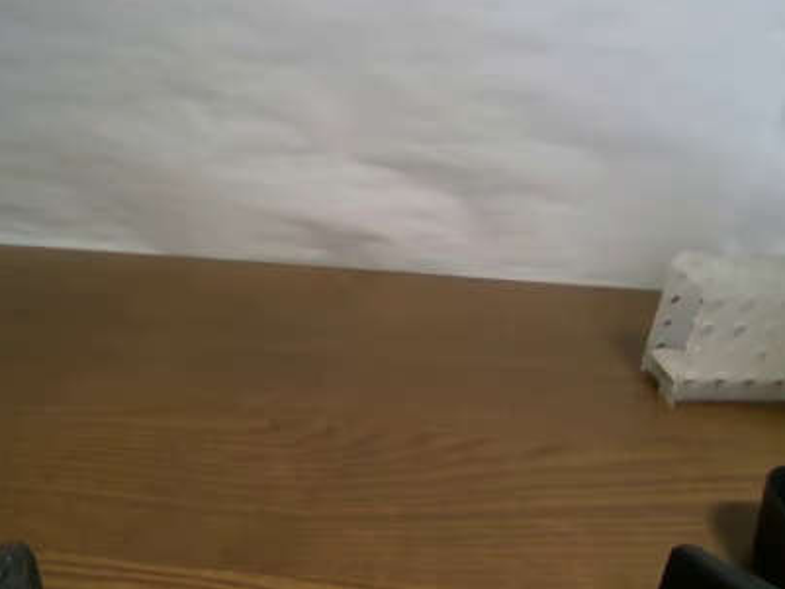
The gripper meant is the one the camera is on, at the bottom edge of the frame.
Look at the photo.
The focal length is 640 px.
Question: For the white perforated rack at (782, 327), what's the left/right correction for the gripper, in mm? Roughly is fine.
Answer: 272 right

Question: How much reach is still needed along the approach axis to get level with the white perforated rack, in mm? Roughly is fine. Number only.
Answer: 332

